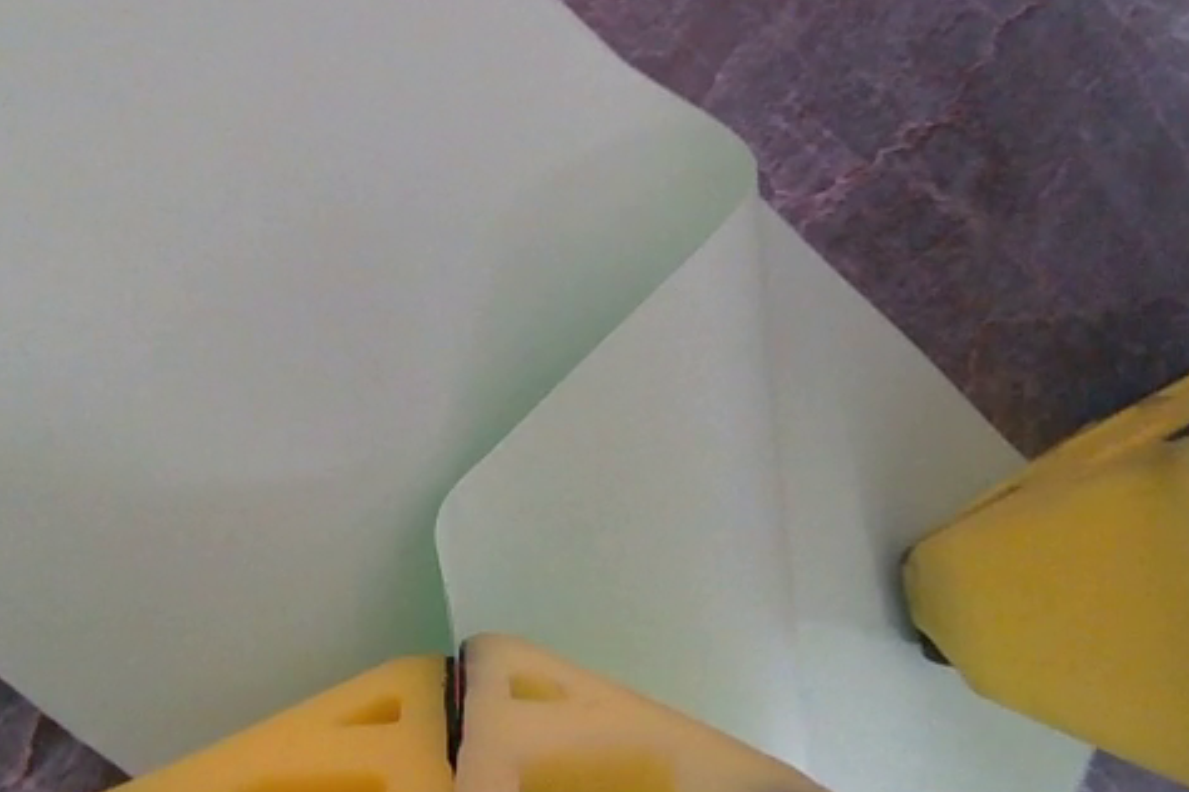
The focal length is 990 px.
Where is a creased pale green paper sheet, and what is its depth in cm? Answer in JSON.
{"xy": [159, 196], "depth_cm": 10.1}
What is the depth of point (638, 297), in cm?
11.7
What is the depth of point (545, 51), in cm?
12.0
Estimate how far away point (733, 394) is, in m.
0.117
